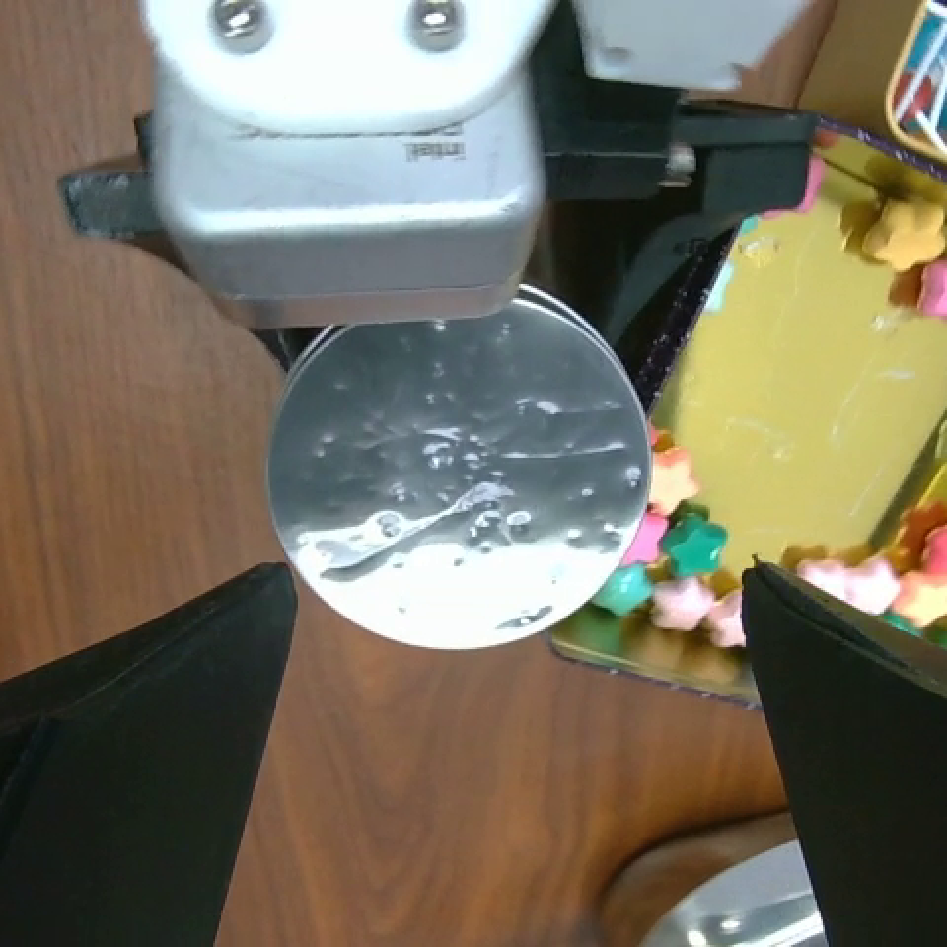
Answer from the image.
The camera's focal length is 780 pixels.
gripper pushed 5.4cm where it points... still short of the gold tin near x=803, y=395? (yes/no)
yes
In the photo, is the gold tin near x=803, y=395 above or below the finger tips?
above
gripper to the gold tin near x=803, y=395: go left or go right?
right
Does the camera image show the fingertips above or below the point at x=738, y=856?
above
